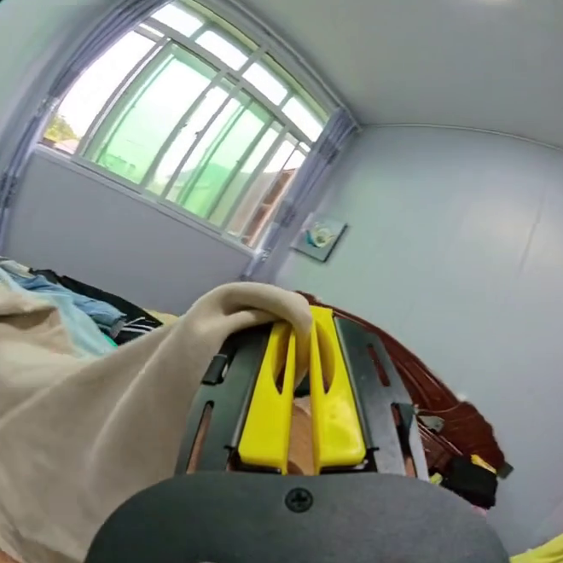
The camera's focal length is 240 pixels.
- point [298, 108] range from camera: 294.7 centimetres
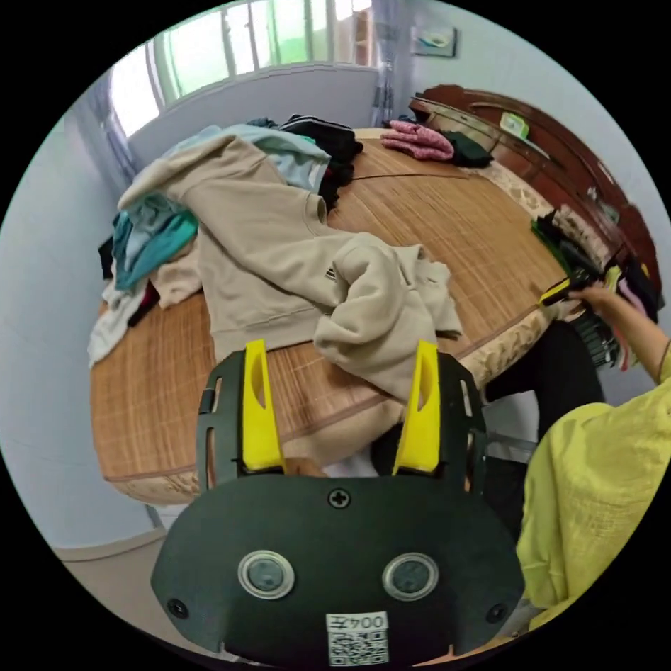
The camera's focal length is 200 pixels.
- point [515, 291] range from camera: 49.1 centimetres
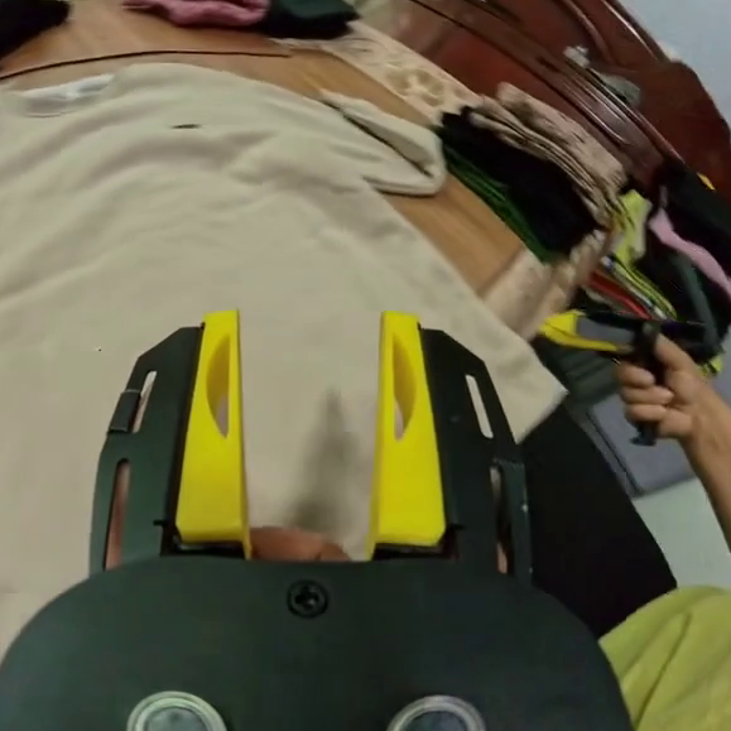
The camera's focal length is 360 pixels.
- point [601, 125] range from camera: 88.2 centimetres
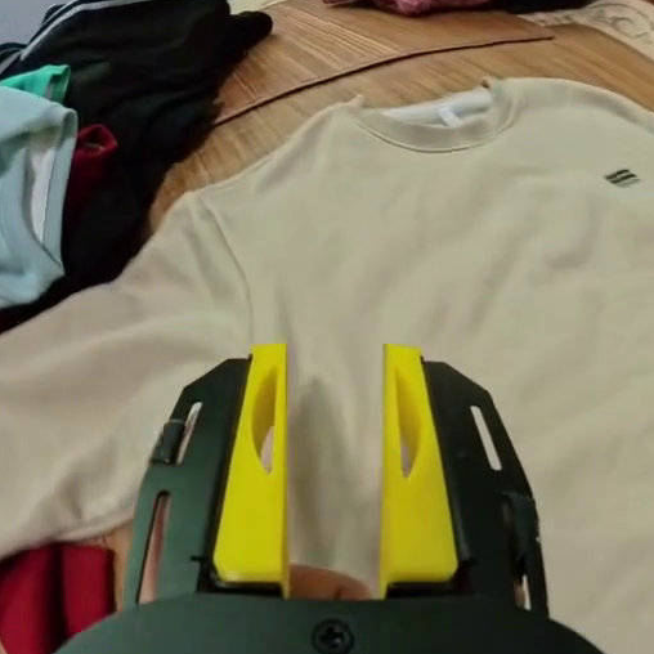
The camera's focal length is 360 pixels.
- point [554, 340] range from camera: 27.8 centimetres
